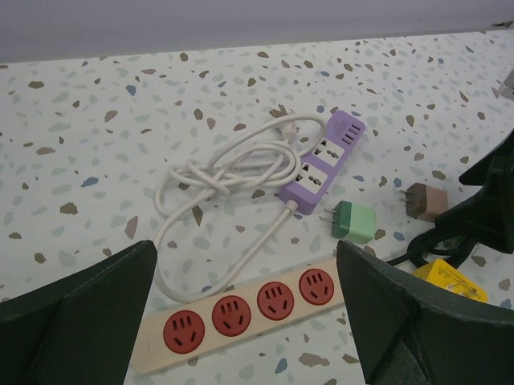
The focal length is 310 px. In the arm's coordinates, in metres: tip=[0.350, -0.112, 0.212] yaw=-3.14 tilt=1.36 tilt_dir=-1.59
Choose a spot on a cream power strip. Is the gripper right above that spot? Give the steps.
Cream power strip: at (186, 332)
Where the gripper would land: (230, 308)
Offset right in the image ≈ -0.038 m
Offset up in the image ≈ -0.021 m
Image right, in the arm's axes = (cos(yaw), sin(yaw)) = (cos(-3.14), sin(-3.14)) = (-1.000, -0.002)
Image up, in the arm's axes = (-sin(yaw), cos(yaw)) = (0.002, -1.000)
Move = offset right × image right + offset up × image up = -0.038 × (-1.000, -0.002) + (-0.021) × (0.002, -1.000) = (0.038, 0.021) m
Target = tip + move = (0.350, -0.112) + (0.038, 0.021) = (0.388, -0.091) m
Distance to move = √(0.038² + 0.021²) = 0.043 m
Lined up (within 0.02 m)? 0.043 ≥ 0.02, so no
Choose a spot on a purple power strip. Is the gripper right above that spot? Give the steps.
Purple power strip: at (322, 164)
Where the gripper would land: (230, 308)
Offset right in the image ≈ 0.106 m
Offset up in the image ≈ 0.174 m
Image right, in the arm's axes = (cos(yaw), sin(yaw)) = (cos(-3.14), sin(-3.14)) = (-1.000, -0.002)
Image up, in the arm's axes = (-sin(yaw), cos(yaw)) = (0.002, -1.000)
Move = offset right × image right + offset up × image up = 0.106 × (-1.000, -0.002) + 0.174 × (0.002, -1.000) = (-0.106, -0.174) m
Target = tip + move = (0.350, -0.112) + (-0.106, -0.174) = (0.244, -0.286) m
Distance to move = √((-0.106)² + (-0.174)²) = 0.204 m
Lined up (within 0.02 m)? 0.204 ≥ 0.02, so no
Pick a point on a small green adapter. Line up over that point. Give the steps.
Small green adapter: at (352, 220)
Where the gripper would land: (230, 308)
Offset right in the image ≈ 0.137 m
Offset up in the image ≈ 0.101 m
Image right, in the arm's axes = (cos(yaw), sin(yaw)) = (cos(-3.14), sin(-3.14)) = (-1.000, -0.002)
Image up, in the arm's axes = (-sin(yaw), cos(yaw)) = (0.002, -1.000)
Move = offset right × image right + offset up × image up = 0.137 × (-1.000, -0.002) + 0.101 × (0.002, -1.000) = (-0.137, -0.101) m
Target = tip + move = (0.350, -0.112) + (-0.137, -0.101) = (0.213, -0.213) m
Distance to move = √((-0.137)² + (-0.101)²) = 0.170 m
Already lined up (within 0.02 m)? 0.170 ≥ 0.02, so no
